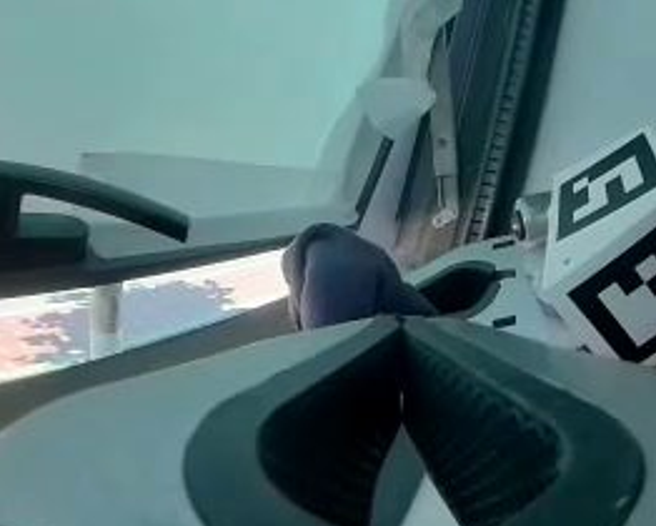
camera depth of pixel (x=424, y=66)	14.9 inches.
the cloth located at (x=339, y=276) vs pixel (x=441, y=346) farther	The cloth located at (x=339, y=276).
camera depth of pixel (x=309, y=216)	18.0 inches.
